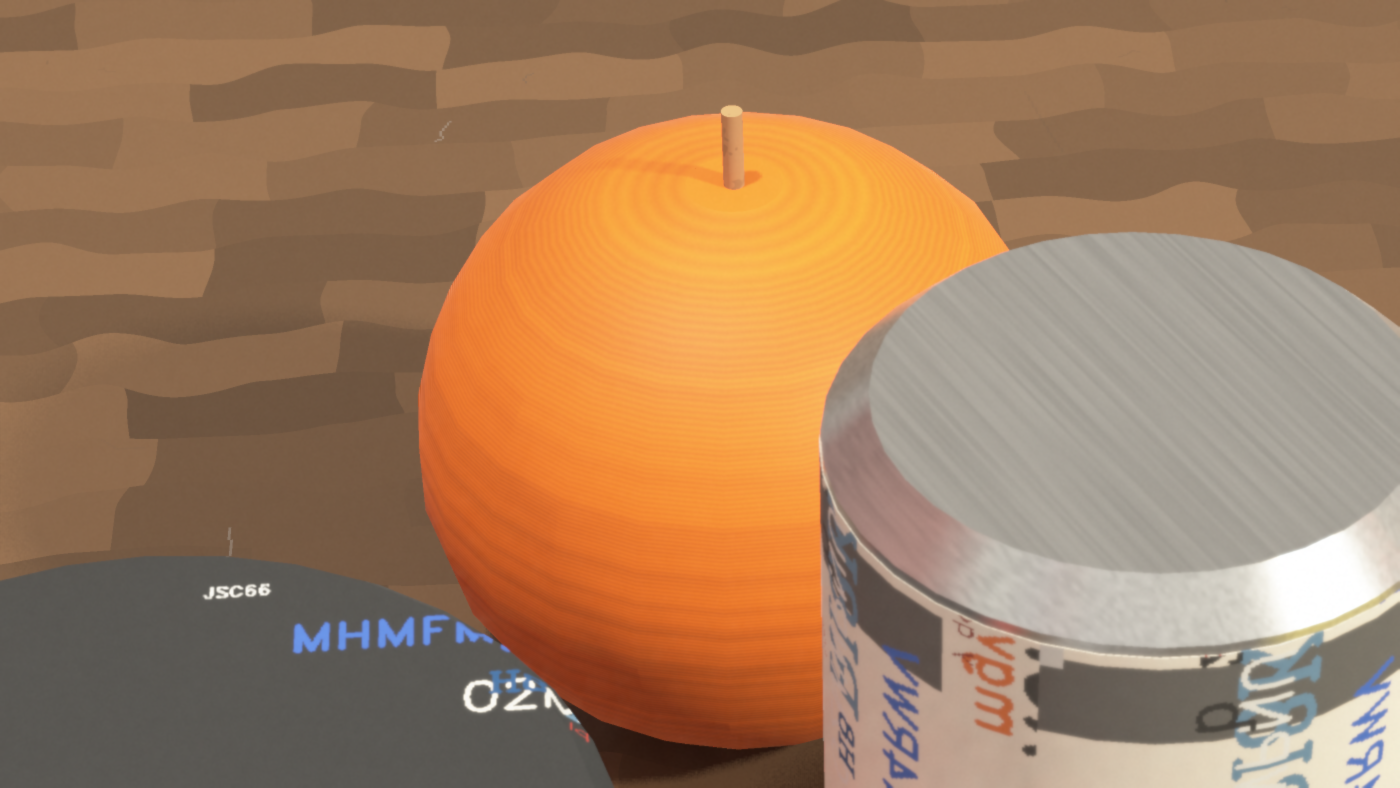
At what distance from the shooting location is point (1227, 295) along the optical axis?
305mm

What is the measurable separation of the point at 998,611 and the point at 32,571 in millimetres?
238

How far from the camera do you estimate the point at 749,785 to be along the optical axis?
1.484 feet

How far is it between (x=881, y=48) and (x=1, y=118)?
14.1 centimetres

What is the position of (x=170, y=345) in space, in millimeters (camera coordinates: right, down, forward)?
(-77, -7, 528)

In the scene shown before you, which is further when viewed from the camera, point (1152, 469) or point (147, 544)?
point (147, 544)

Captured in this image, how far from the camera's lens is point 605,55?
586 mm

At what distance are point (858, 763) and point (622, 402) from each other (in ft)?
0.374

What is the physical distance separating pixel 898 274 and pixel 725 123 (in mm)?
27

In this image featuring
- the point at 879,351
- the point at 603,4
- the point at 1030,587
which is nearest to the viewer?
the point at 1030,587

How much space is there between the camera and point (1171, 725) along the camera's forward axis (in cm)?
28.2

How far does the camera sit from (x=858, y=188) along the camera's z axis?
0.428 meters

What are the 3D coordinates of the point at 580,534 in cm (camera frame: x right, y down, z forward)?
(-1.4, 1.6, 41.6)

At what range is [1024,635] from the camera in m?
0.280

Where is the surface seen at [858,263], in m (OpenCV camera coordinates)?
(0.018, -0.015, 0.419)

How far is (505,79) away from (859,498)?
0.300 meters

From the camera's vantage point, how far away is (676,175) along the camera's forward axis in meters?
0.429

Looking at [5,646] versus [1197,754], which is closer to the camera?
[1197,754]

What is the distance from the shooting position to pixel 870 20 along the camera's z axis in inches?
23.29

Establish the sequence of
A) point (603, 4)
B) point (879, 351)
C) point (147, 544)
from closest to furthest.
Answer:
point (879, 351) < point (147, 544) < point (603, 4)

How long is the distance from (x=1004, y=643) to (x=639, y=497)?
13.5 centimetres

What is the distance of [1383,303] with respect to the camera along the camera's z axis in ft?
1.728
